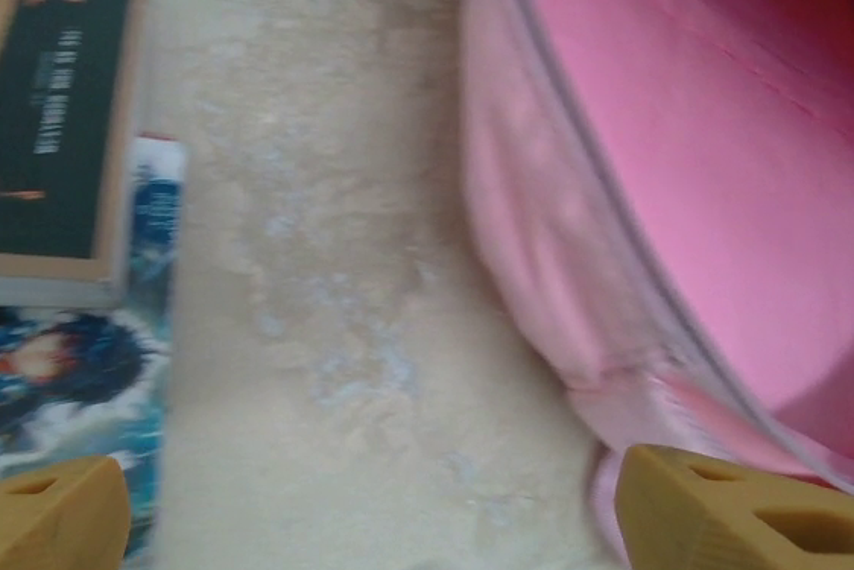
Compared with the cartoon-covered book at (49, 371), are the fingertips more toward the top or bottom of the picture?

bottom

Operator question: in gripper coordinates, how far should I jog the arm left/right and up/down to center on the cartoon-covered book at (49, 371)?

left by 0.090 m, down by 0.027 m

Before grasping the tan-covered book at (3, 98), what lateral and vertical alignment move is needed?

left by 0.115 m, up by 0.038 m

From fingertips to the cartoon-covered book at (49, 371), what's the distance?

0.114 m

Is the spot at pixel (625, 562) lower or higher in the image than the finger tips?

lower

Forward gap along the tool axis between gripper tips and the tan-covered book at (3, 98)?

0.116 m

